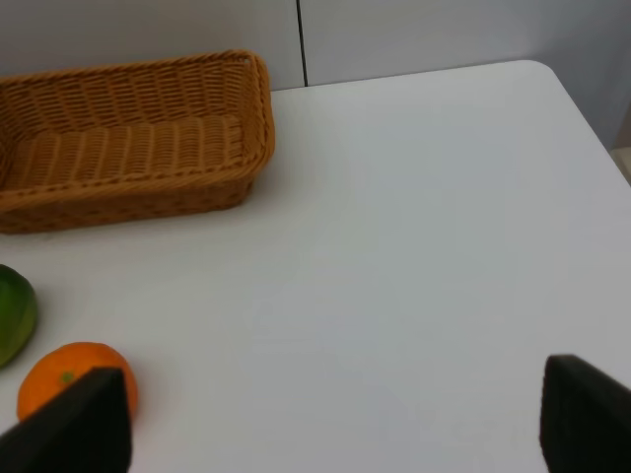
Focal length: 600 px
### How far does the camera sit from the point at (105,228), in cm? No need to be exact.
54cm

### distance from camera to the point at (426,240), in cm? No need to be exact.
50cm

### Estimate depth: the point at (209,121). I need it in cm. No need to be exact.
65cm

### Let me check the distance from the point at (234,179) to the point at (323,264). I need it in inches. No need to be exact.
4in

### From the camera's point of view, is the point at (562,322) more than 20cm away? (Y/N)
Y

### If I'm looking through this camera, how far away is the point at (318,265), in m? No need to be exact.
0.49m

